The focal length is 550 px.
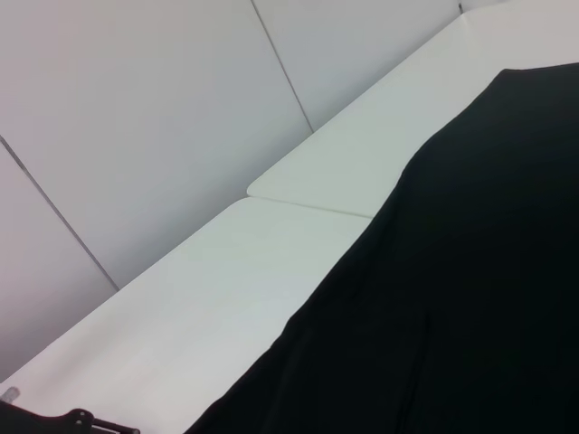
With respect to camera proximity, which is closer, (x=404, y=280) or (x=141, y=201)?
(x=404, y=280)

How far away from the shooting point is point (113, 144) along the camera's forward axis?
29.00 inches

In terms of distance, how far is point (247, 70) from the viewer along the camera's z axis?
0.819 meters

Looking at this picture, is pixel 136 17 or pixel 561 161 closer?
pixel 561 161

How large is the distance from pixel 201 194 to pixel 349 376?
0.482 meters

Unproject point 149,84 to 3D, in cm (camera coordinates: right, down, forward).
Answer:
(-19.6, -18.1, 74.5)

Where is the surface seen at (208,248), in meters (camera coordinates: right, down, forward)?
(-0.111, 0.038, 0.702)

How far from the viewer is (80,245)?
744 mm

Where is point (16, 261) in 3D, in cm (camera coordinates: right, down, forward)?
(-35.3, 5.5, 70.3)

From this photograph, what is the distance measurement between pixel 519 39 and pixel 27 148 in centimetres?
68.9

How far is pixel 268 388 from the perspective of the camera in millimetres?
430

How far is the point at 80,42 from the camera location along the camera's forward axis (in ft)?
2.253

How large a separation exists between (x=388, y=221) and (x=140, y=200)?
382 mm

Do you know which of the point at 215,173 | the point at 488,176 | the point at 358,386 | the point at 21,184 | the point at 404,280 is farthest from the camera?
the point at 215,173

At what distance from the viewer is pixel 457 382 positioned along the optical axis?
36.0cm

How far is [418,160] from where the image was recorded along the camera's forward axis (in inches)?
25.04

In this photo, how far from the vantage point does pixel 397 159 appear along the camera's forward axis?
669 millimetres

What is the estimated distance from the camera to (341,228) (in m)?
0.595

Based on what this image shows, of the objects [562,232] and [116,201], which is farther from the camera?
[116,201]

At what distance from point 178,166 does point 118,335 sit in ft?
0.896

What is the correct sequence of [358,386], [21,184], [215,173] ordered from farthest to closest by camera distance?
[215,173] > [21,184] > [358,386]

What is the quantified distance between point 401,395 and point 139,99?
54.4 centimetres

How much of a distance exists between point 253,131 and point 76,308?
362mm
